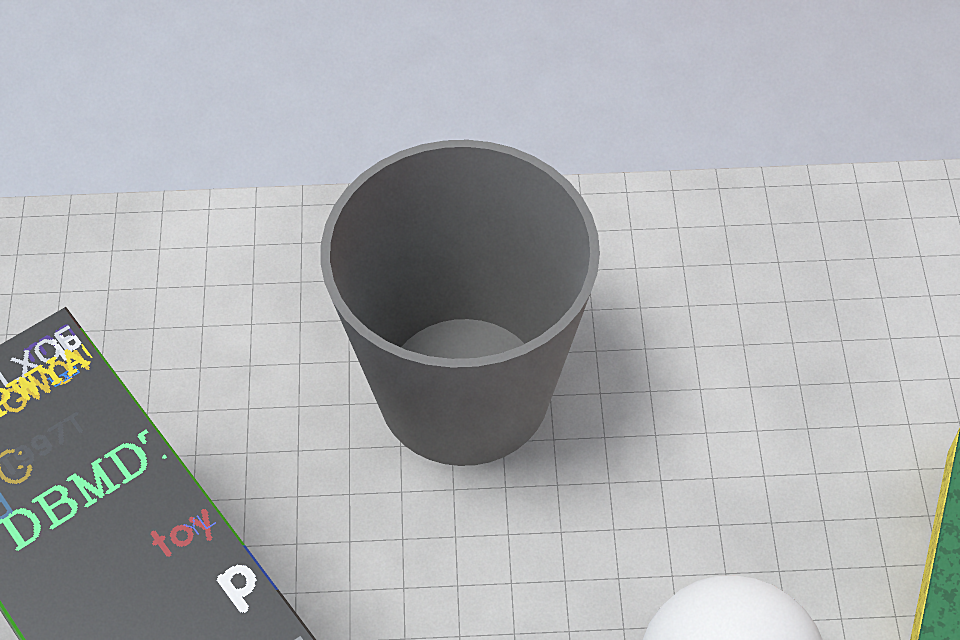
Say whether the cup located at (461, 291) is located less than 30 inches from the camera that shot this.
Yes.
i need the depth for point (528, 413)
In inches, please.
21.4
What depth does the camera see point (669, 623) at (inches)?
19.2
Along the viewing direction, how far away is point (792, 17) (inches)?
70.3
